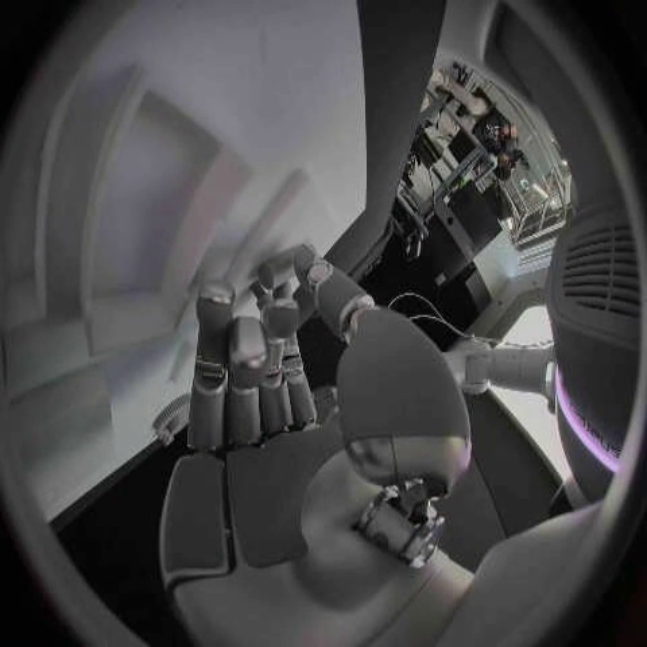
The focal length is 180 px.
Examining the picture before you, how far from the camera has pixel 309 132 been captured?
0.071 meters

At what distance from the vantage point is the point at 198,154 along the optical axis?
42 mm

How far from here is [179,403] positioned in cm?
17.3

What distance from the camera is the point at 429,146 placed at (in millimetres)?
788

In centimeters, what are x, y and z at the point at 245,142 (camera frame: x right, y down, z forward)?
(-2.8, -5.5, 5.3)

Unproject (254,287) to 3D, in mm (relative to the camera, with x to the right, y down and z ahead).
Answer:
(-50, -21, 132)

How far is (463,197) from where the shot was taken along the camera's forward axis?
788 millimetres

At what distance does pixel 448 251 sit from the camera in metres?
0.940

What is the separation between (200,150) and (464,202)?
1.287 metres

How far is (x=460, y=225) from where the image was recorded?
0.818 metres

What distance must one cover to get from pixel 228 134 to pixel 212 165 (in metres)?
0.011

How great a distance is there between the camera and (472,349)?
0.370m

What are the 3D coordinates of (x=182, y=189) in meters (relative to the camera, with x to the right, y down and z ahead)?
(-0.048, -0.037, 0.046)

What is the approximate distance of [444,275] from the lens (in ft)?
3.287
